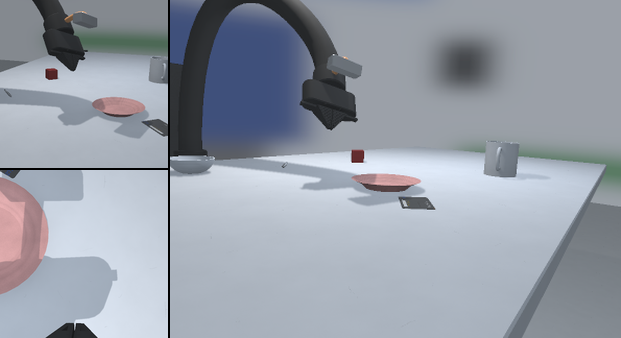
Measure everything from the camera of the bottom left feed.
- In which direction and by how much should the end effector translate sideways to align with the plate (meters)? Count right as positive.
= -0.094
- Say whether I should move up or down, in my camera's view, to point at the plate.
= up
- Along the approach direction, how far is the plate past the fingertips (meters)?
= 0.124
